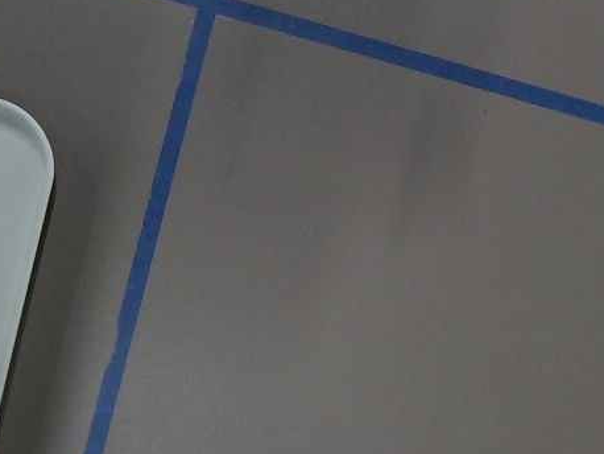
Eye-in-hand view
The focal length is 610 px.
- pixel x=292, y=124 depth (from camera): 338 mm
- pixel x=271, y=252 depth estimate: 338 mm
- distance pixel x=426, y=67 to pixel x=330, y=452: 224 mm
